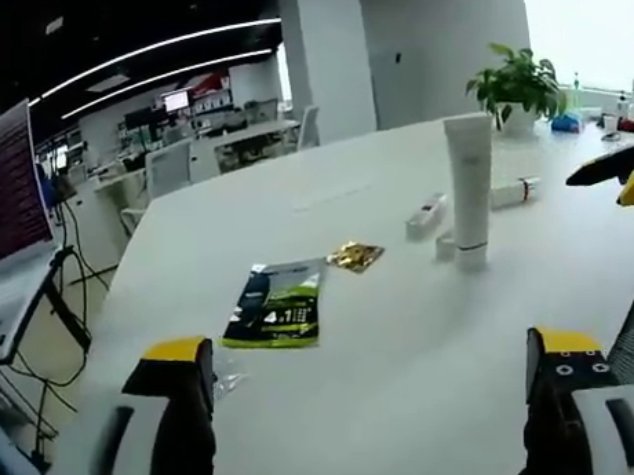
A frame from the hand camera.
Depth of the spot at (489,311) from the viewer? I need it in millimetres.
265 millimetres

From where the camera stands, is the spot at (590,99) or the spot at (450,19) closer?
The spot at (590,99)

I want the one farther from the camera, the spot at (240,299) or the spot at (258,76).
The spot at (258,76)

Tell me how far into the scene the spot at (206,220) sits, measured from the camera. I need it in millimetres.
691 millimetres

Taking depth into account, what's the distance between the spot at (376,398) and the spot at (590,99)? I need it in millimetres.
2567 millimetres

If I drew a straight line from the spot at (206,220) to the spot at (450,19), how long would it be? I need it in millimetres.
3097 millimetres

The spot at (376,398) is less than 350 millimetres from camera, true? (yes/no)
Yes

Judging from the image, how far is the spot at (258,76) from the spot at (489,311)? I need it in millimetres.
6291 millimetres

